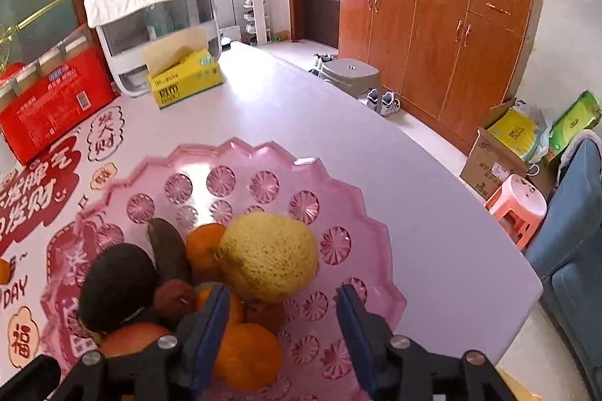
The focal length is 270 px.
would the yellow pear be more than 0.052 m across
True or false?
True
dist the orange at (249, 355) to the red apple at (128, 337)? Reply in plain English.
The Euclidean distance from the orange to the red apple measures 0.076 m.
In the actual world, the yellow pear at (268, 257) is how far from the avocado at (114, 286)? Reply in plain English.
From the yellow pear to the avocado it is 0.115 m.
